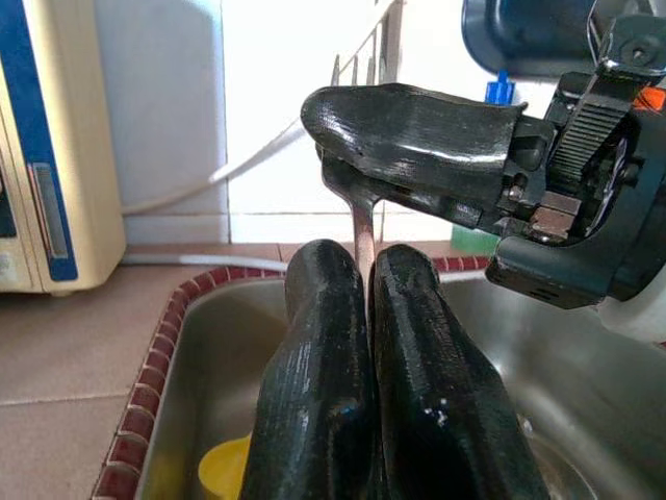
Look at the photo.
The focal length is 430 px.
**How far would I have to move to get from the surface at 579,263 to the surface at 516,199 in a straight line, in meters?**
Somewhere around 0.022 m.

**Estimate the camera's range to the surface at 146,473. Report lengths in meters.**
The surface at 146,473 sits about 0.212 m away.

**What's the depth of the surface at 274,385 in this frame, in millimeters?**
62 mm from the camera.

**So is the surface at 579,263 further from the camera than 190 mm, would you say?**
No.

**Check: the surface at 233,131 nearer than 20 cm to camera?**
No.

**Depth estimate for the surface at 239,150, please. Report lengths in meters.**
Roughly 0.472 m.

